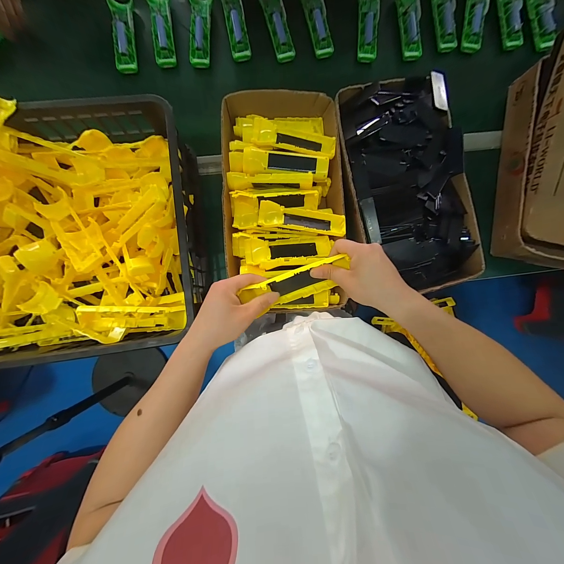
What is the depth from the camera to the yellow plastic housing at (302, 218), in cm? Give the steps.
Edges: (258, 213), (345, 224)
Physical size across the view ≈ 16.4 cm
Apparent size = √((345 − 258)² + (224 − 213)²) = 88 px
Focal length ≈ 240 px
Depth = focal length × physical size / apparent size = 240 × 16.4 / 88 = 44.7 cm
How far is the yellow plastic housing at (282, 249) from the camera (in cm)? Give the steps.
Edges: (244, 250), (330, 249)
Physical size across the view ≈ 16.3 cm
Apparent size = √((330 − 244)² + (250 − 249)²) = 86 px
Depth = focal length × physical size / apparent size = 240 × 16.3 / 86 = 45.5 cm
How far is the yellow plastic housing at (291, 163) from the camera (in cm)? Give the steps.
Edges: (242, 159), (328, 169)
Physical size across the view ≈ 16.7 cm
Apparent size = √((328 − 242)² + (169 − 159)²) = 87 px
Depth = focal length × physical size / apparent size = 240 × 16.7 / 87 = 46.1 cm
